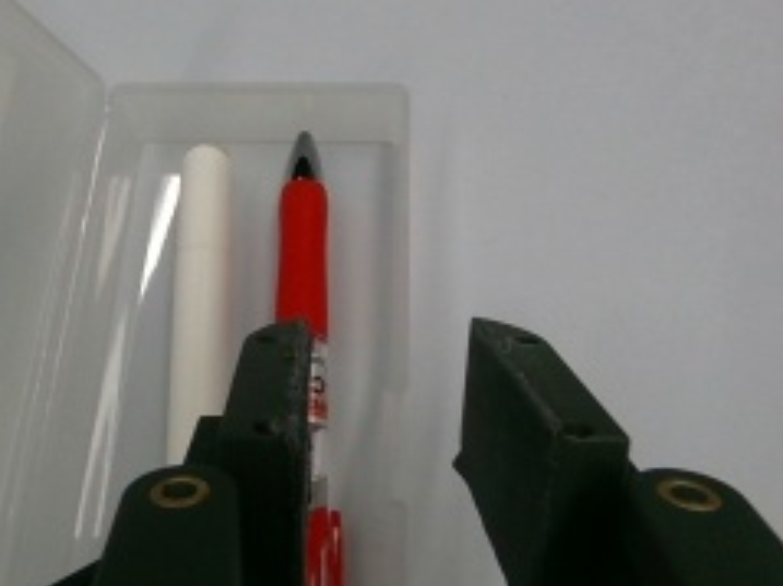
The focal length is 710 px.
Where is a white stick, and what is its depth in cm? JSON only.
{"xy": [201, 289], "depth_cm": 16.0}
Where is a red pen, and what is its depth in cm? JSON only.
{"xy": [299, 266], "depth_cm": 16.0}
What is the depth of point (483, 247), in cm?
17.0
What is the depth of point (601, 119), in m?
0.181
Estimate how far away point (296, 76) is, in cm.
19.4
